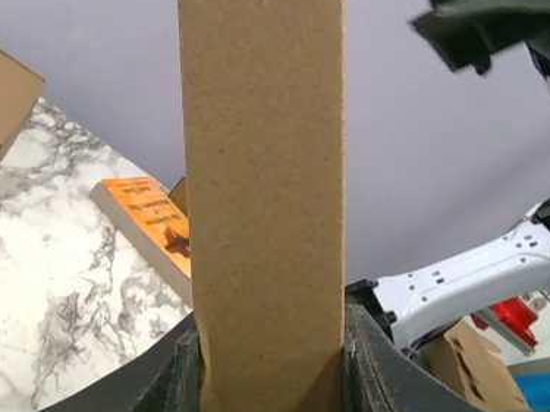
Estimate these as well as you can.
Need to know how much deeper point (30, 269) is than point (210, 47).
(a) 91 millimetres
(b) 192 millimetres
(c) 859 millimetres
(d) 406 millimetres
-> d
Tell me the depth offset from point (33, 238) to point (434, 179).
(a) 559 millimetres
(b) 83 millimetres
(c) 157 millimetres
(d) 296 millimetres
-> d
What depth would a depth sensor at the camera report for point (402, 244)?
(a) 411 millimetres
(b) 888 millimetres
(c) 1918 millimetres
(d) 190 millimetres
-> b
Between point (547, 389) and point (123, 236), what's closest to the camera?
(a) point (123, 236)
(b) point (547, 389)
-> a
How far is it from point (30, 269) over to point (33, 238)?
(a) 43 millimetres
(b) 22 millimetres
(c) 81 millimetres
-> a
